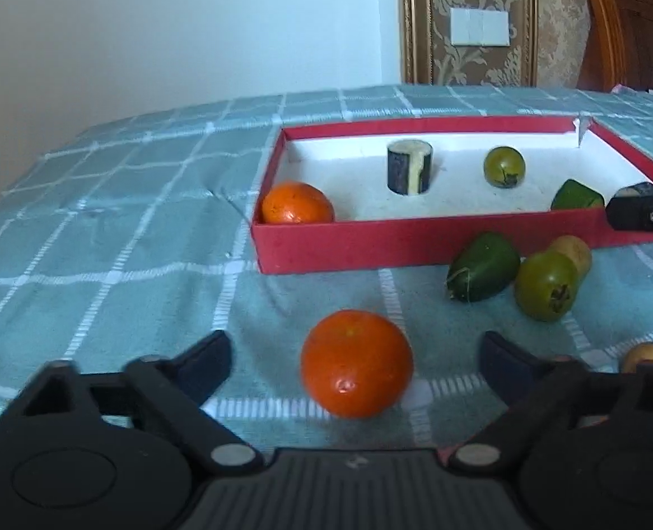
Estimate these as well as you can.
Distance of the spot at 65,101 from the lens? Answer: Around 72.4 cm
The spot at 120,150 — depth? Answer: Around 48.4 cm
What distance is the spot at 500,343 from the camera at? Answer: Around 12.6 cm
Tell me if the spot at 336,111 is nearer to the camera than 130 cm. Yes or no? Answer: Yes
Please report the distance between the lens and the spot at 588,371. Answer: Around 8.4 cm
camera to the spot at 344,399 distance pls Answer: Around 14.5 cm
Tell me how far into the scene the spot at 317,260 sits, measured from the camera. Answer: Around 23.2 cm
